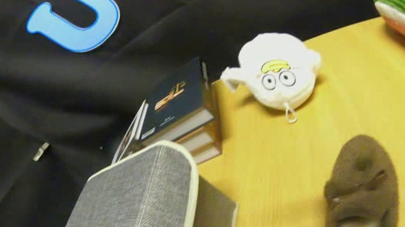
Which is at a greater distance from the camera, the wooden table @ (282, 194) or the white plush toy @ (278, 75)?
(A) the white plush toy
(B) the wooden table
A
Which is at a greater distance from the camera, point (132, 182) or point (263, 130)?
(A) point (263, 130)
(B) point (132, 182)
A
Which is at a greater distance from the camera, point (54, 139) or point (63, 217)?
(A) point (63, 217)
(B) point (54, 139)
B
Which is at a greater distance from the camera, point (170, 212) or point (35, 38)?
(A) point (35, 38)
(B) point (170, 212)
A
Camera distance of point (49, 135)?
(A) 321.6 cm
(B) 63.2 cm
(C) 187.0 cm
(D) 108.7 cm
D
